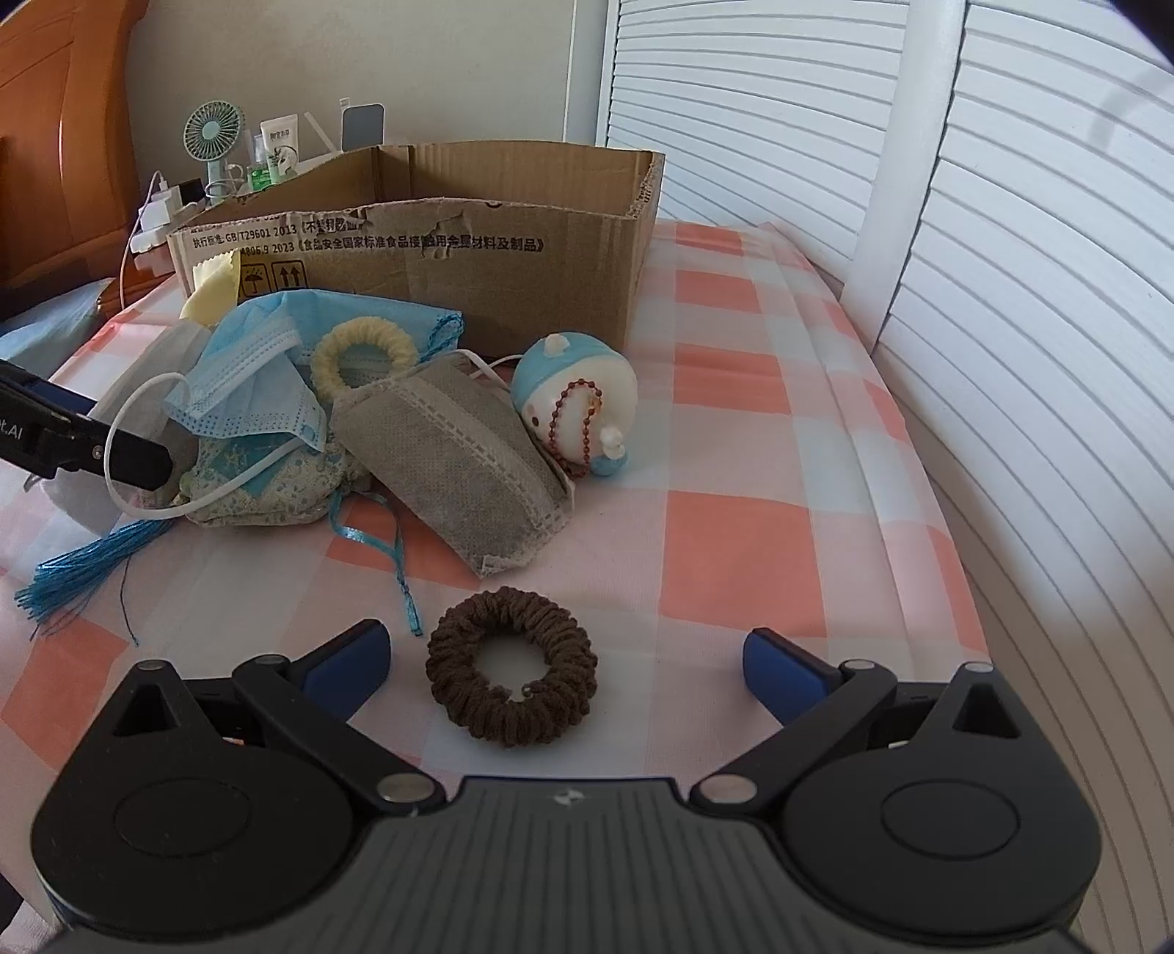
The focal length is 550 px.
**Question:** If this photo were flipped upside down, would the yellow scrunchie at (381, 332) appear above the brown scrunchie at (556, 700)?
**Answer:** No.

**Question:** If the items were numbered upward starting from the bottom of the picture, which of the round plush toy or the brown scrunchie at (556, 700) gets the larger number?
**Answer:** The round plush toy.

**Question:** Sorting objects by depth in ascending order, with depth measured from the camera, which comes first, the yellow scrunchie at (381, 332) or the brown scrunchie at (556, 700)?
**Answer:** The brown scrunchie.

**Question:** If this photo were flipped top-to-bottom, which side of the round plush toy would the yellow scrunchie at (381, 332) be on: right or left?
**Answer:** Left.

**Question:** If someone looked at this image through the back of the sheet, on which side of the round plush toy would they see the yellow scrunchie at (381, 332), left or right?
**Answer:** Right.

